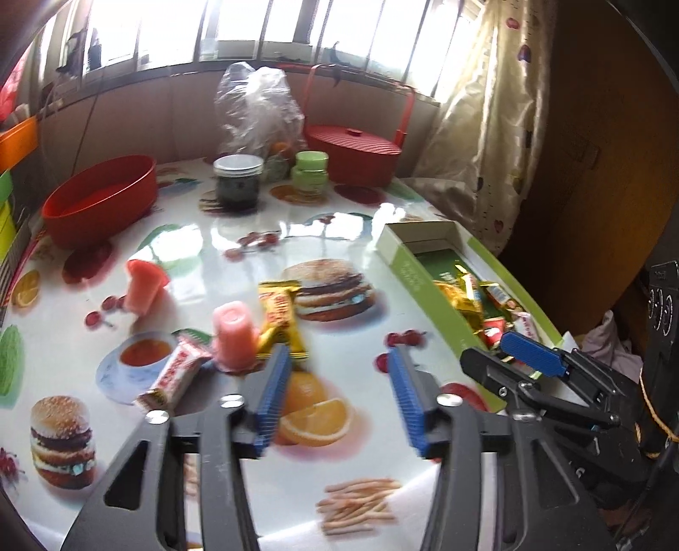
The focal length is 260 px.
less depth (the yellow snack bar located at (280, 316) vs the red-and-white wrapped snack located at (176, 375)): The red-and-white wrapped snack.
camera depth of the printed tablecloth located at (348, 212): 38.4 cm.
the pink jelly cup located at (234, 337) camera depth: 16.6 cm.
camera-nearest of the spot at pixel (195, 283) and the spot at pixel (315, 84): The spot at pixel (195, 283).
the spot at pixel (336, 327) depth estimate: 23.1 cm.
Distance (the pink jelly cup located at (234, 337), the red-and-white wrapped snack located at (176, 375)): 5.2 cm.
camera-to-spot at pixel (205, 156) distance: 46.8 cm.
